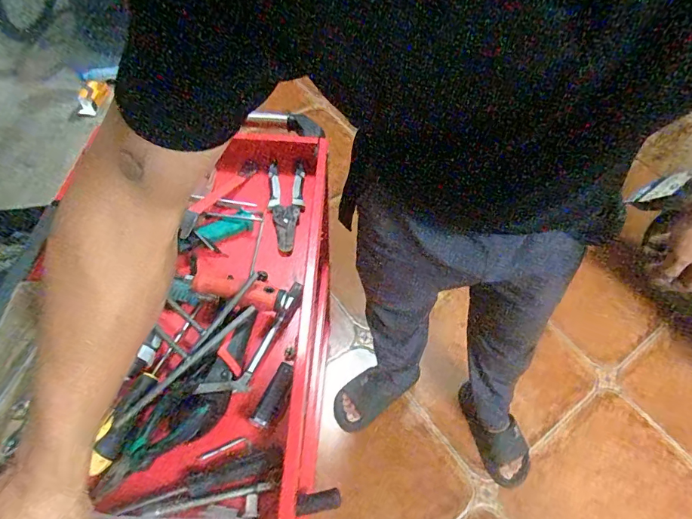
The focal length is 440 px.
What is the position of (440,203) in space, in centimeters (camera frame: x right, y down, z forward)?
(13.1, -7.7, 60.6)

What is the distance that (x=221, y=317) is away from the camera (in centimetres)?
51.8

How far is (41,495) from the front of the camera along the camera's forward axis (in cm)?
31.9

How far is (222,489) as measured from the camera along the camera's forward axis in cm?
45.2

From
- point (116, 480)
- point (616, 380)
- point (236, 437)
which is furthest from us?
point (616, 380)

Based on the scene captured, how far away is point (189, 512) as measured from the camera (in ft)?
1.441

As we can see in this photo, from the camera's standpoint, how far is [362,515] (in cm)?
100.6

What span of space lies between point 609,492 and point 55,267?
48.37 inches

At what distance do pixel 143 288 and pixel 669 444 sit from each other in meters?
1.293

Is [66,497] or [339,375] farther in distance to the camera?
[339,375]

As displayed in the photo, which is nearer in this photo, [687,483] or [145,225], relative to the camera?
[145,225]

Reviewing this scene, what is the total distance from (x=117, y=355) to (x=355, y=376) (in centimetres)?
91.5

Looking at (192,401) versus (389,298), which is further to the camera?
(389,298)

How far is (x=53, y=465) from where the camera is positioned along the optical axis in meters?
0.322

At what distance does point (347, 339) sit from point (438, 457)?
0.377m

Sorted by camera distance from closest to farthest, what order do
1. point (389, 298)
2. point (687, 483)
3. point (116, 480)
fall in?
point (116, 480)
point (389, 298)
point (687, 483)

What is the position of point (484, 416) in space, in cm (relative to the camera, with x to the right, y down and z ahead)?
(32.6, 36.8, 102.3)

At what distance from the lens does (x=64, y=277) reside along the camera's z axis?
322 millimetres

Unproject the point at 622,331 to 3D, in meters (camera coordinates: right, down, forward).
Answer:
(0.801, 0.209, 1.248)

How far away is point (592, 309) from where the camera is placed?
128.2 centimetres

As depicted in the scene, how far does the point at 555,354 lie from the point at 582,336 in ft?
0.361

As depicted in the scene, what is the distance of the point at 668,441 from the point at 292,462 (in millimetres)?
1112

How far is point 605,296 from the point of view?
4.263ft
